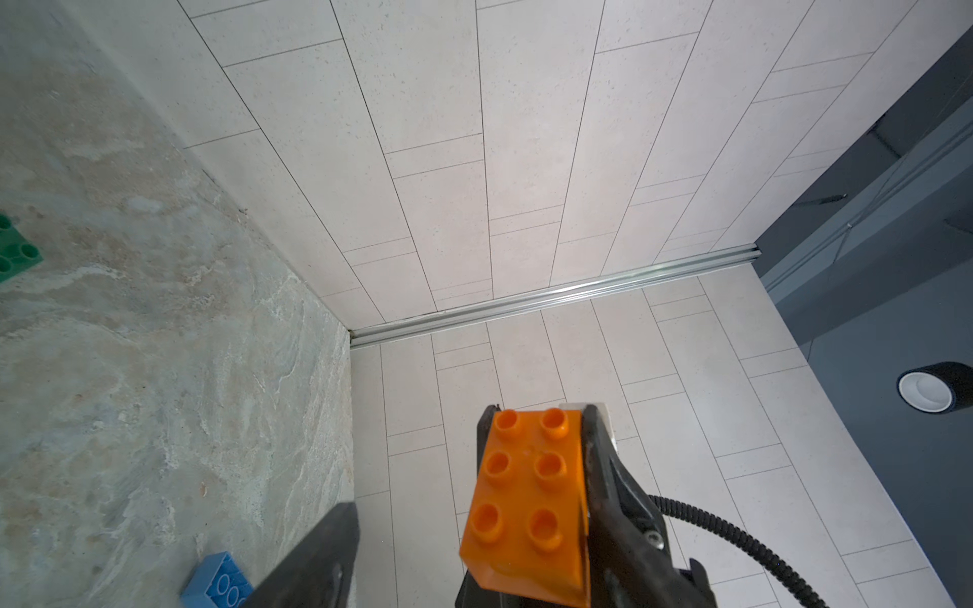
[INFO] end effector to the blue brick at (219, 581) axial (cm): 8.9
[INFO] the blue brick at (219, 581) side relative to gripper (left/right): left
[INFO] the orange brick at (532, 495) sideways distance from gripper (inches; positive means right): +0.6
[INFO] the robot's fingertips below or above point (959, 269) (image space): below
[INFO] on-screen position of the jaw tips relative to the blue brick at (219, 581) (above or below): above
